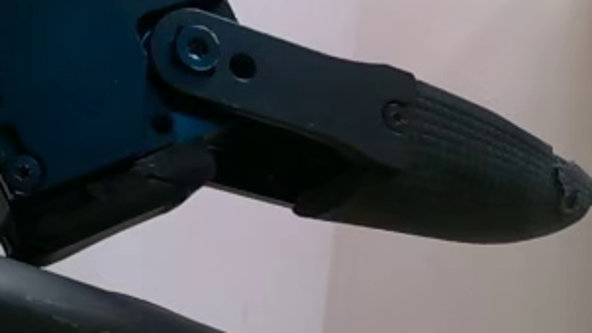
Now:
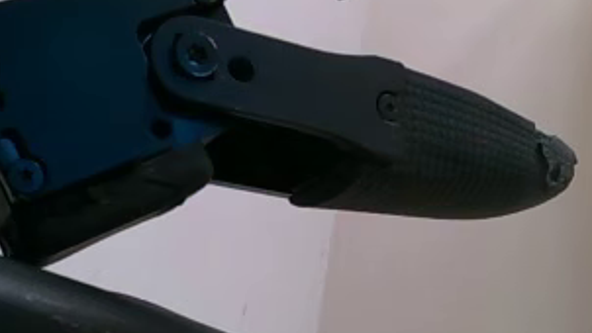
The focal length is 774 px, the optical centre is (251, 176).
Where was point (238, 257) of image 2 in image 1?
[236, 261]
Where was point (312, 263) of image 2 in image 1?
[313, 270]
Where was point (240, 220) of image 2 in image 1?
[236, 224]
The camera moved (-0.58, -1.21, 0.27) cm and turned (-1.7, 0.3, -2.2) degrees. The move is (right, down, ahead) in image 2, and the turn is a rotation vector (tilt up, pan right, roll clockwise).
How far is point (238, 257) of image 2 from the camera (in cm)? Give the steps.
Same point in image 1: (236, 261)
Lens distortion: small
Corrected for the turn = (236, 261) rotated by (1.7, -0.3, 2.2) degrees = (229, 237)
Parallax in y = 237 − 257 = -20 px
Pixels from centre = 237 − 176 = 61 px
Depth = (focal length × move down − pixels from centre × move ahead) / parallax = (774 × (-1.21) − 61 × 0.27) / (-20) = (-936.54 − 16.47) / (-20) = -953.01 / (-20) = 47.7 cm
